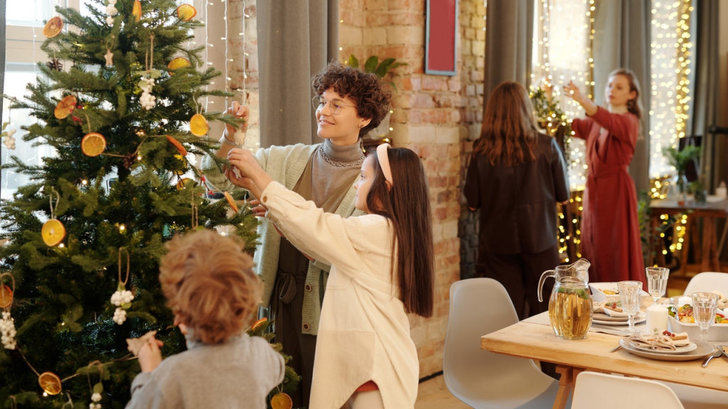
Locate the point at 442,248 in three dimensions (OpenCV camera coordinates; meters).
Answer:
(0.44, 0.25, 4.22)

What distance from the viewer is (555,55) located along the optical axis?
19.2 ft

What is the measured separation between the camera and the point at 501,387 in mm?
2859

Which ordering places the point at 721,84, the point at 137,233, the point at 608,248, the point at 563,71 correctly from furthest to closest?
the point at 721,84 > the point at 563,71 > the point at 608,248 > the point at 137,233

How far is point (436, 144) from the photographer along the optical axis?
13.5 feet

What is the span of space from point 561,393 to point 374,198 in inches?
37.1

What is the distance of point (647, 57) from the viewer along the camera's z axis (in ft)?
21.2

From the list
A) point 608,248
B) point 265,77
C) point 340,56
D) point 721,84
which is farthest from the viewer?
point 721,84

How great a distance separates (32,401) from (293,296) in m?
0.97

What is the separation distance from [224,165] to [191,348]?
0.70 m

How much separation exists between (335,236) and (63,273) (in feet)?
2.29

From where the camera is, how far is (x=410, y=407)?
215 cm

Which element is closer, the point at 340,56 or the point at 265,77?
the point at 265,77

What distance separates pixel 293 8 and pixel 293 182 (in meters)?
0.90

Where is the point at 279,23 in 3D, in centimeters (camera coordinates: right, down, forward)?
(-34, -73, 302)

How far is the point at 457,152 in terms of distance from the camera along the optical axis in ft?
14.1

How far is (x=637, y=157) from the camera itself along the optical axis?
627cm

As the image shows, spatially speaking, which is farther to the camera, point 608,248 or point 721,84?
point 721,84

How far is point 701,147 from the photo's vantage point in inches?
275

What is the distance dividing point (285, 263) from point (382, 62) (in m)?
1.57

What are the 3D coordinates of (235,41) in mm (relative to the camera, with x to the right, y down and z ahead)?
(-550, -700, 3221)

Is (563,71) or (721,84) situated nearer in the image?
(563,71)

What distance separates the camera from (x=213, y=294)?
143 cm
